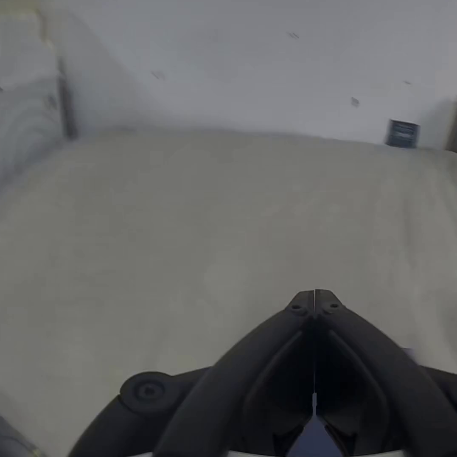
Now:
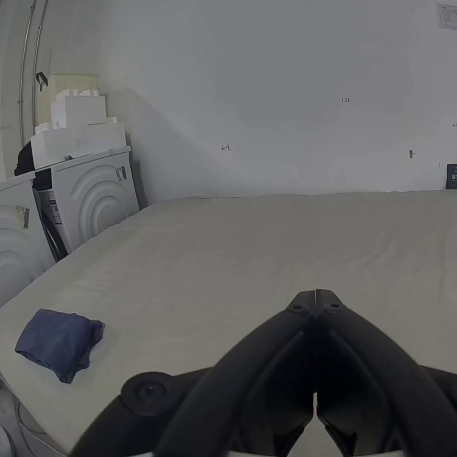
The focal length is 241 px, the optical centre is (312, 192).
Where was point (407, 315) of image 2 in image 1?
[317, 275]
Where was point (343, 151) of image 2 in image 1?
[283, 89]
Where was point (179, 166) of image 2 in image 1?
[109, 93]
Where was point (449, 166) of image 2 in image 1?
[393, 123]
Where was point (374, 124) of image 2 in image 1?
[321, 65]
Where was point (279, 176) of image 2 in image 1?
[212, 108]
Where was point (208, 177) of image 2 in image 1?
[138, 106]
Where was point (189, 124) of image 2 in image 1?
[125, 47]
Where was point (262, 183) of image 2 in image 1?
[193, 115]
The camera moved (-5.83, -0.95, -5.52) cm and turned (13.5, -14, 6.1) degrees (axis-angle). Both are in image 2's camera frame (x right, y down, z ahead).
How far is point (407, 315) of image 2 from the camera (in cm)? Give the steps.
Match in image 1: (317, 275)
Lens distortion: too large to triangulate
Depth by eye ≈ 38.3 cm
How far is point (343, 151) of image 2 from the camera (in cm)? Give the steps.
Match in image 1: (283, 89)
Lens distortion: too large to triangulate
Depth by eye ≈ 120.8 cm
